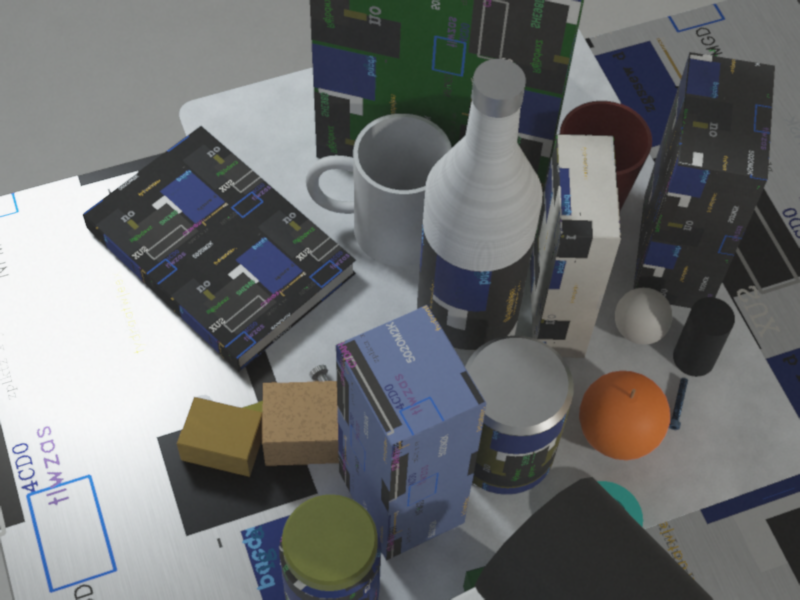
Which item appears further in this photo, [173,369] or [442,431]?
[173,369]

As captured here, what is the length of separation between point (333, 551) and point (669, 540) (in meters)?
0.262

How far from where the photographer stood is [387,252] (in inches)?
42.35

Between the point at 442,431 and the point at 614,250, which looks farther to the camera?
the point at 614,250

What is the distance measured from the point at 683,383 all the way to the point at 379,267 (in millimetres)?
249

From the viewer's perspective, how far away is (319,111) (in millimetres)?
1085

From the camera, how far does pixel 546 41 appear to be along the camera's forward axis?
3.121 ft

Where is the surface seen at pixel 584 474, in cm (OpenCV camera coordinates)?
(13.3, 12.6, 100.7)

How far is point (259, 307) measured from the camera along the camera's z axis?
1046 millimetres

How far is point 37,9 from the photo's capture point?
2050 millimetres

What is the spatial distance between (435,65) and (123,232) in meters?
0.276

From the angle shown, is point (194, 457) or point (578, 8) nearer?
point (578, 8)

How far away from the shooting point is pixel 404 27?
0.976m

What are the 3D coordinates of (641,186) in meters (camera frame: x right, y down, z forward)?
(0.197, -0.092, 1.135)

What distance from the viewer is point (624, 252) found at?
1.103 m

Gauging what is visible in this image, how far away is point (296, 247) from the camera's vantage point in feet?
3.521

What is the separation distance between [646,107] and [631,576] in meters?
0.736

